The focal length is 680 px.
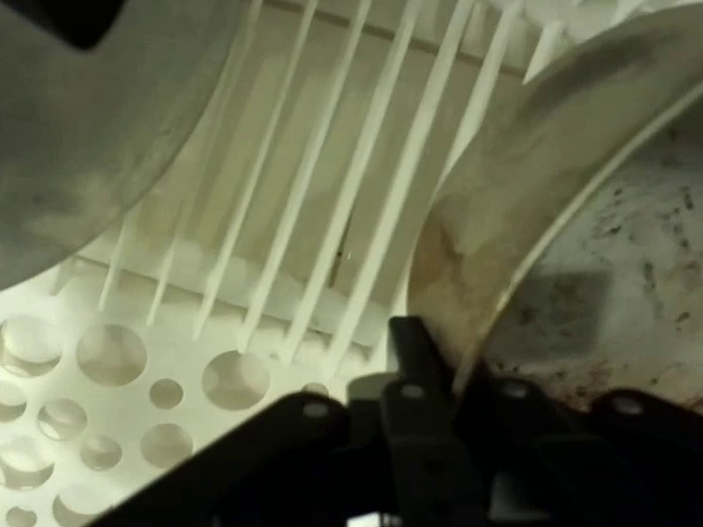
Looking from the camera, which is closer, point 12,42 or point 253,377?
point 12,42

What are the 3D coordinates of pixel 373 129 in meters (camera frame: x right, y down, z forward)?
(0.007, -0.045, 0.230)

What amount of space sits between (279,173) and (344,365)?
74mm

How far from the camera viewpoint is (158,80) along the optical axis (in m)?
0.159

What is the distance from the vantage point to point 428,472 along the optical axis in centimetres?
9.6

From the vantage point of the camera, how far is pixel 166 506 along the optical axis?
0.093 metres

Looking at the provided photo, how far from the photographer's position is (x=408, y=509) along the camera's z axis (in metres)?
0.089

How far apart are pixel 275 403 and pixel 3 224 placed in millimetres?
75

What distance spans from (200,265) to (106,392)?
5.9cm

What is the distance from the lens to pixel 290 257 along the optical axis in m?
0.234

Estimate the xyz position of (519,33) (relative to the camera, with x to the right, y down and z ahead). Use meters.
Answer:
(0.054, -0.074, 0.226)

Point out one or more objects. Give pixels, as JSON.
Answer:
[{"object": "pan", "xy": [694, 246]}]

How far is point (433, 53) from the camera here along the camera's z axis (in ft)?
0.743

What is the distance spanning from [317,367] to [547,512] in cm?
15.6

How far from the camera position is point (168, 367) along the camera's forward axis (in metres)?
0.238

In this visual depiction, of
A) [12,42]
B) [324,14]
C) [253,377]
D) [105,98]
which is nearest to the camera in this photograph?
[12,42]

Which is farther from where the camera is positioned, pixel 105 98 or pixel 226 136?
pixel 226 136

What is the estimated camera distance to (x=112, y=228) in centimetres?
21.8
